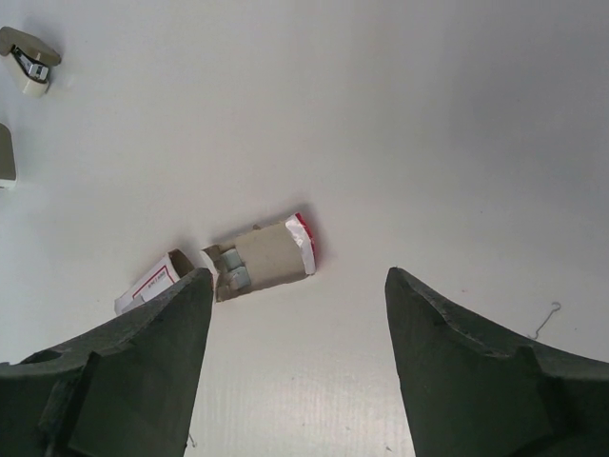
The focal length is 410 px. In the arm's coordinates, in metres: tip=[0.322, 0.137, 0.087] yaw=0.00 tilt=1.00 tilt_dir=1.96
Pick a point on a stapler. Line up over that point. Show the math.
Stapler: at (31, 57)
Where the gripper would land: (377, 259)
Offset right in the picture ≈ -0.303 m
Offset up in the picture ≈ 0.165 m
Picture right, in the arm's axes = (cos(yaw), sin(yaw)) = (cos(0.00), sin(0.00)) = (1.000, 0.000)
Picture up, in the arm's axes = (-sin(yaw), cos(yaw)) = (0.000, 1.000)
Move = offset right × picture right + offset up × picture up = -0.303 × (1.000, 0.000) + 0.165 × (0.000, 1.000) = (-0.303, 0.165) m
New position = tip + move = (0.322, 0.137) + (-0.303, 0.165) = (0.019, 0.302) m
Distance to move = √((-0.303)² + 0.165²) = 0.345 m
Lined up before the move (within 0.02 m)? 0.345 ≥ 0.02, so no
